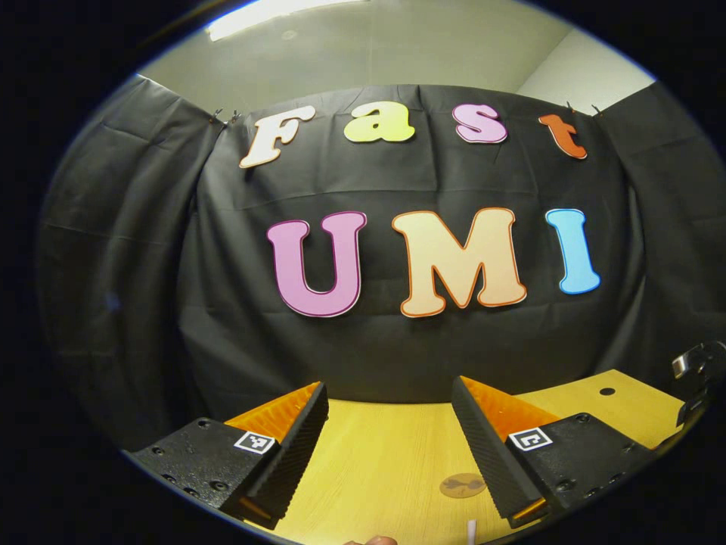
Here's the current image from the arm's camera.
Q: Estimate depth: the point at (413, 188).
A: 23.0 inches
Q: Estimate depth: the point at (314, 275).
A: 24.8 inches
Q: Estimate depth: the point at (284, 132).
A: 25.8 inches
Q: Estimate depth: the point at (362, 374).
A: 23.6 inches
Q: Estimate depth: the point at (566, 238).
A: 19.6 inches
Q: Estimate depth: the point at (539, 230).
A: 20.8 inches
